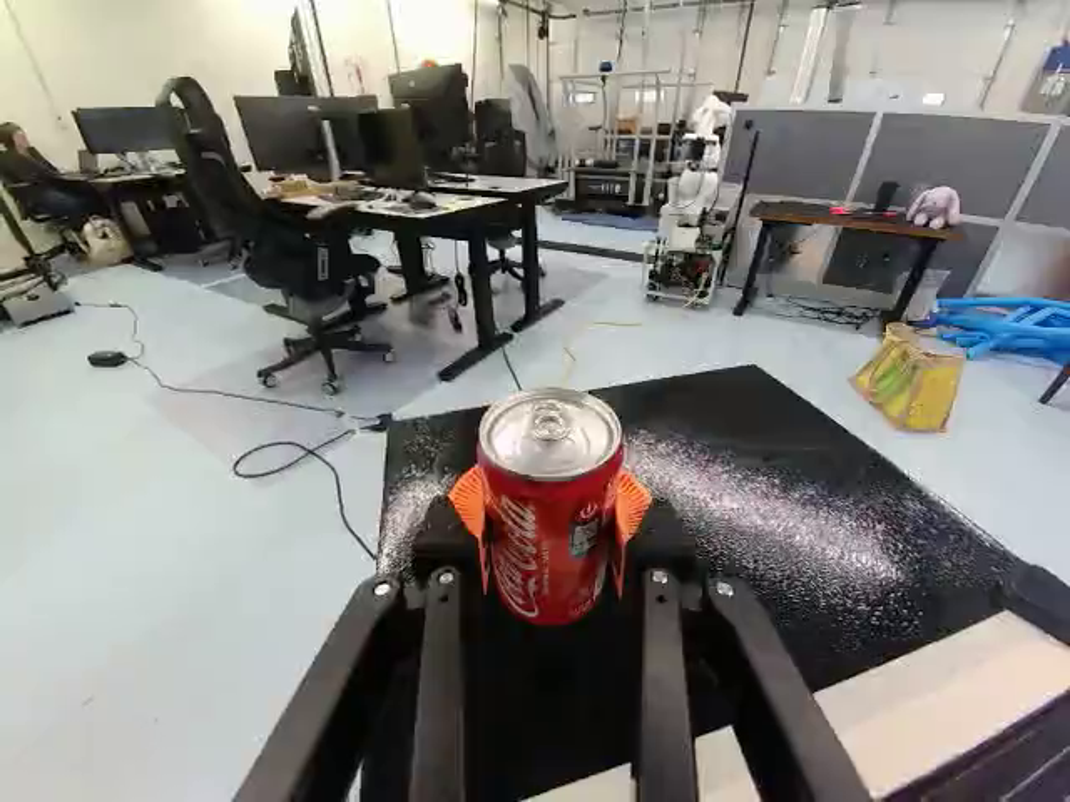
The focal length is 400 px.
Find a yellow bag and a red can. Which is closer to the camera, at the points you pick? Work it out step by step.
Yellow bag: at (912, 380), depth: about 170.8 cm
Red can: at (552, 446), depth: about 14.7 cm
Depths: 14.7 < 170.8
Answer: red can
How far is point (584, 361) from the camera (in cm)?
221.9
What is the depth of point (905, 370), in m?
1.755
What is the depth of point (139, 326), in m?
2.593
